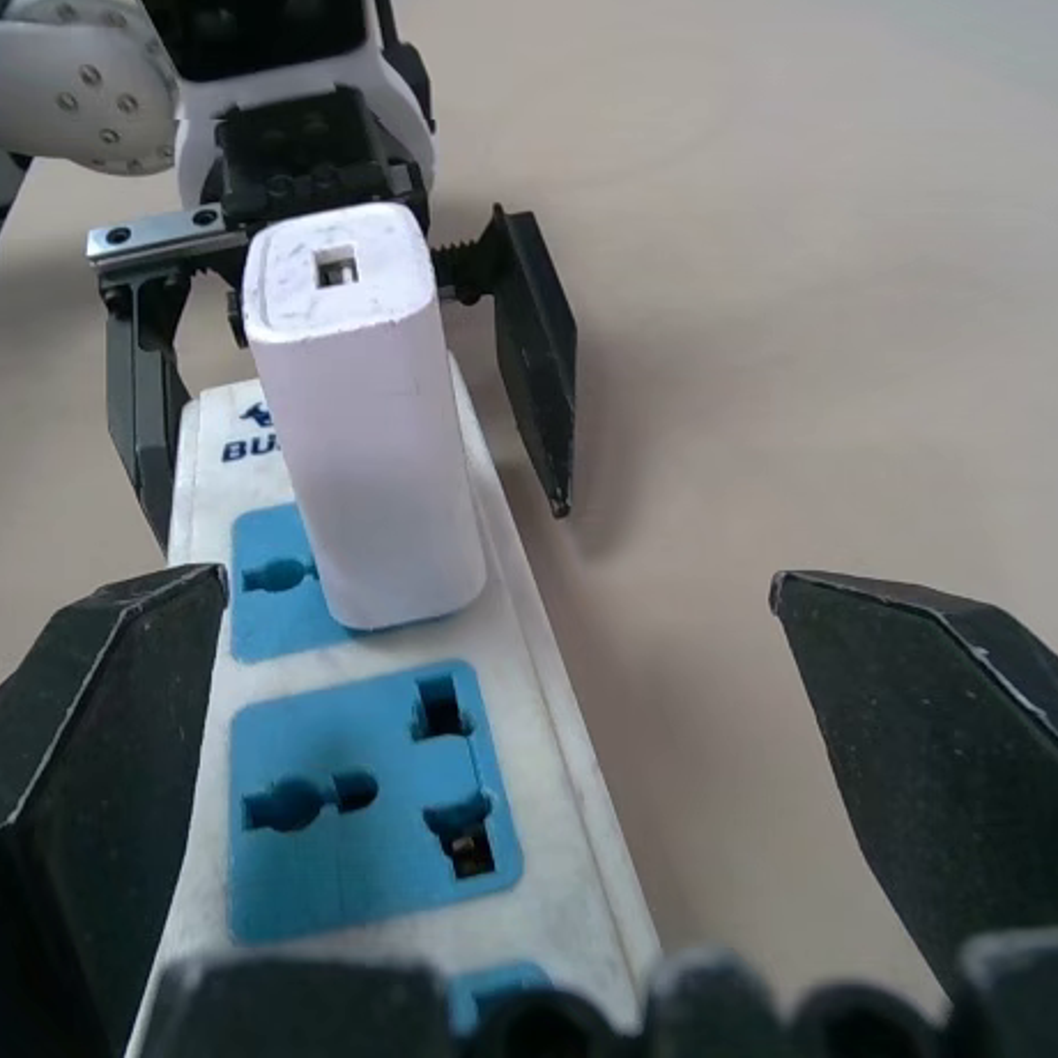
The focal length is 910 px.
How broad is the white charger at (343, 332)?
Roughly 2.3 cm.
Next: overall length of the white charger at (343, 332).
Roughly 6.3 cm.
